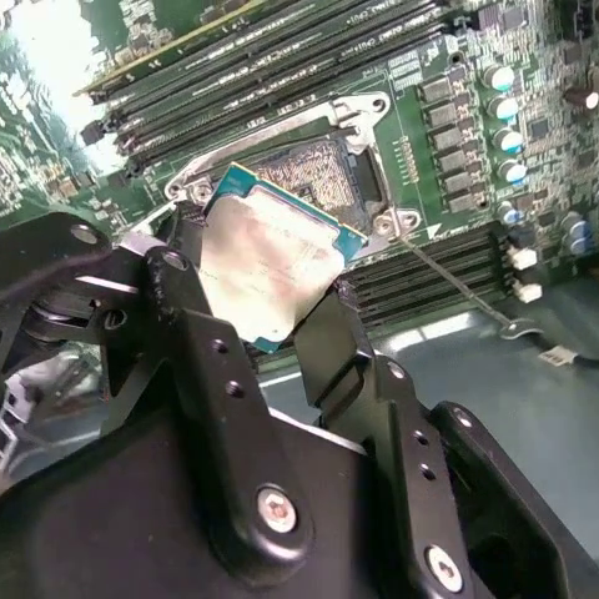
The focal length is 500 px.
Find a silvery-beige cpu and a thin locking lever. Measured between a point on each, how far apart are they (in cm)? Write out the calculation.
Silvery-beige cpu: pixel (268, 265), depth ≈ 14.3 cm
Thin locking lever: pixel (453, 282), depth ≈ 24.4 cm
Difference in the image plane ≈ 10.0 cm
Depth difference = 24.4 − 14.3 = 10.1 cm
Distance = √(difference in the image plane² + depth difference²) = √(10.0² + 10.1²) = 14.2 cm
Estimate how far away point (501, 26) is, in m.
0.184
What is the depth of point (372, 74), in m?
0.195
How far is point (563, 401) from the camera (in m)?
0.201
